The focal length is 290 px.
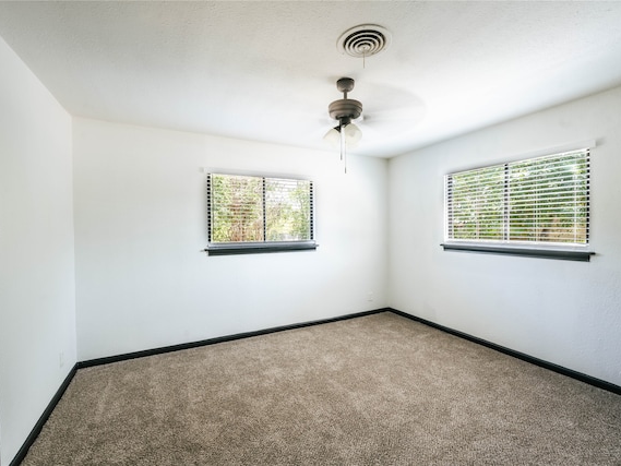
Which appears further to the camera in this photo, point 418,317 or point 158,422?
point 418,317

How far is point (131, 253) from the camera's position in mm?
3013

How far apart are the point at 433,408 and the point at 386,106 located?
97.6 inches

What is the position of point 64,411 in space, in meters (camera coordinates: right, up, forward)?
(-1.79, -1.30, 2.13)

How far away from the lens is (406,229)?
429 centimetres

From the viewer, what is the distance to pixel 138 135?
9.94 feet

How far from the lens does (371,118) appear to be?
2856 mm

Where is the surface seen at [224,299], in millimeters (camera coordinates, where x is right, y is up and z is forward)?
(-1019, -786, 3450)

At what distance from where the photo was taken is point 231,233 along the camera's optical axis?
11.5 feet

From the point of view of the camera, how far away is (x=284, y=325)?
381 centimetres

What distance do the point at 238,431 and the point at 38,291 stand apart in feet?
5.43

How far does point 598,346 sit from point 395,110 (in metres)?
2.62

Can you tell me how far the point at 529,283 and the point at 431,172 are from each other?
173 cm

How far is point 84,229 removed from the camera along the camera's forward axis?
2830 millimetres

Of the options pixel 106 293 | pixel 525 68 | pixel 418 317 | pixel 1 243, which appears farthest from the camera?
pixel 418 317

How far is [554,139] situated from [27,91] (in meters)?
4.16

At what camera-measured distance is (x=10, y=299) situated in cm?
164

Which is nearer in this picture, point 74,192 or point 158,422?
point 158,422

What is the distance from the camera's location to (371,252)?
4482 mm

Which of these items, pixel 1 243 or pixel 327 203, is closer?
pixel 1 243

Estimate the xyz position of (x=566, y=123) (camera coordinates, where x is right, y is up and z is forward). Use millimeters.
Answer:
(2268, 966, 2584)

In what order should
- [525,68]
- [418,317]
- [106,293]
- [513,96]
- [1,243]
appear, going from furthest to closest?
[418,317], [106,293], [513,96], [525,68], [1,243]

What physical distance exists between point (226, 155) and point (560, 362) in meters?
3.95
